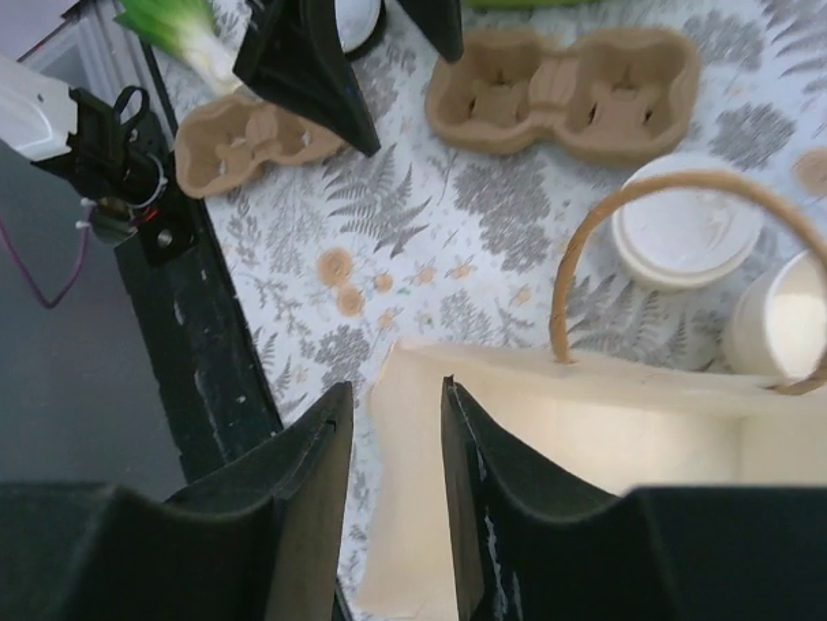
Operator: Tell me: left or right, which way does the bag at column 624, row 425 have to move in this photo to be in line with the gripper?
Robot: left
Operator: Toward which side of the image, left or right, must the brown pulp cup carrier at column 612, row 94 move to be horizontally centred?
Robot: left
Operator: Within the camera frame, is the bag at column 624, row 425 situated up or down from the brown pulp cup carrier?
Robot: down
